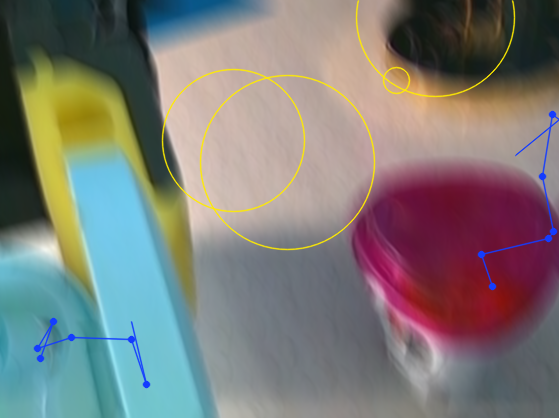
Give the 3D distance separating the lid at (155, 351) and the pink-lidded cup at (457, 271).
~269 mm
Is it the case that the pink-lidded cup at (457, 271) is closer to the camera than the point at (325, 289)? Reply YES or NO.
YES
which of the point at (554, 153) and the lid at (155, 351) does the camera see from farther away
the point at (554, 153)
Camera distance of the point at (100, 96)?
~135 mm
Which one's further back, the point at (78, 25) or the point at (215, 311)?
the point at (215, 311)
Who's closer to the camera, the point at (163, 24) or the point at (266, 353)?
the point at (266, 353)
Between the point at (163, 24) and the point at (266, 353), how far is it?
~413 mm
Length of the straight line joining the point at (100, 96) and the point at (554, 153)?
~450 mm
